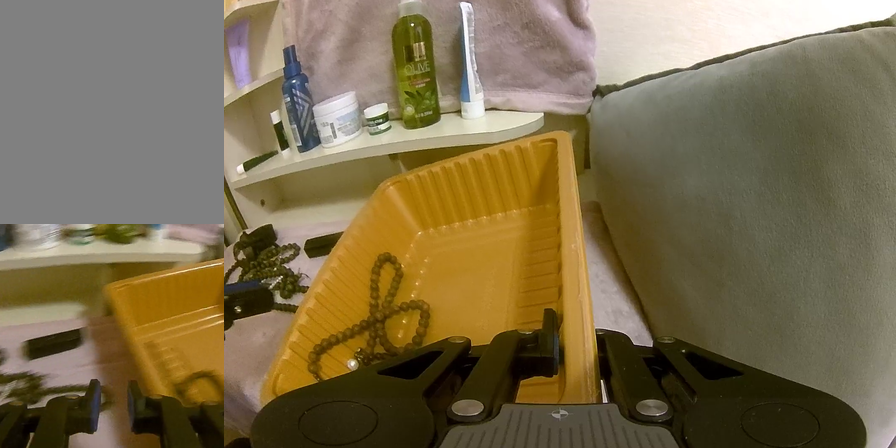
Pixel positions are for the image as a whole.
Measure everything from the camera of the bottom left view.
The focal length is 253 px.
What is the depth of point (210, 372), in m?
0.28
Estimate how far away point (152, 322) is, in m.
0.36
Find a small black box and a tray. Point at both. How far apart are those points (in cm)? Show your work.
Small black box: pixel (53, 342), depth ≈ 29.0 cm
Tray: pixel (223, 326), depth ≈ 35.3 cm
Offset across the image ≈ 23.4 cm
Depth offset = 35.3 − 29.0 = 6.3 cm
Straight-line distance = √(offset across the image² + depth offset²) = √(23.4² + 6.3²) = 24.2 cm
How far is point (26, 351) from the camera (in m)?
0.28
